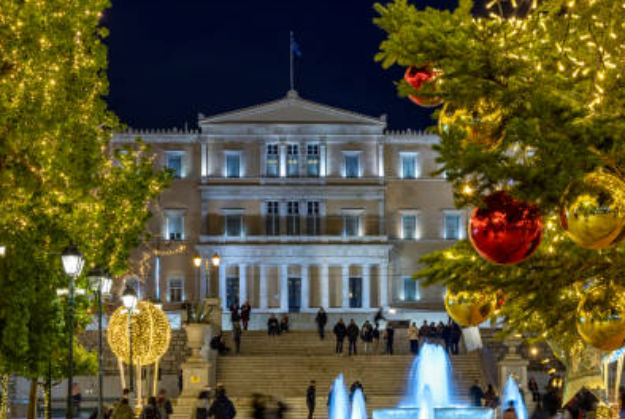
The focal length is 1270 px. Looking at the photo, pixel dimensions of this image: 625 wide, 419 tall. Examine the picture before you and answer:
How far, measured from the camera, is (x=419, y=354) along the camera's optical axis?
45.2 metres

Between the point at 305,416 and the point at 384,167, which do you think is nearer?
the point at 305,416

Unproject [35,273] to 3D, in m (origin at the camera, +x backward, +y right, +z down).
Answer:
(-28.13, -6.04, 1.40)

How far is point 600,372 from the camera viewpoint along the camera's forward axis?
28.4 m

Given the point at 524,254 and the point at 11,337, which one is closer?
the point at 524,254

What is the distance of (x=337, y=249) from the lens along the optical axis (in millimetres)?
70562

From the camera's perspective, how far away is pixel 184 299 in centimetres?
6954

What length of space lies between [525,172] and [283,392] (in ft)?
116

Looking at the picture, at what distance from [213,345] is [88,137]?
18.2 meters

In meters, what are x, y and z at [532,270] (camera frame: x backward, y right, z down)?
(-8.34, 1.45, 0.40)

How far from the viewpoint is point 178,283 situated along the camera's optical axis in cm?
7030

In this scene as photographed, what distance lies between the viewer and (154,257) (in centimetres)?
6970

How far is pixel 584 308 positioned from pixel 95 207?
62.3ft

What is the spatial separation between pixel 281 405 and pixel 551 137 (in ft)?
74.7

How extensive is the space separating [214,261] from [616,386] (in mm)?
32836

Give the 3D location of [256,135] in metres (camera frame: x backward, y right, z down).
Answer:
(-71.65, -3.16, -4.14)

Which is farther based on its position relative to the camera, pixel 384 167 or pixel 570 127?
pixel 384 167

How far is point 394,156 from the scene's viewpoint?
73.1 m

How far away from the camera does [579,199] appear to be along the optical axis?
6.57m

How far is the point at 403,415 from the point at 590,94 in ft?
62.3

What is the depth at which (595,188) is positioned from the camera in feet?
21.6

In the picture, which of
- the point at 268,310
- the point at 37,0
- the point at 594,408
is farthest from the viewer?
the point at 268,310

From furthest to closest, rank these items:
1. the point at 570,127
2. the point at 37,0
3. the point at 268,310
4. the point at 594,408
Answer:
the point at 268,310
the point at 594,408
the point at 37,0
the point at 570,127
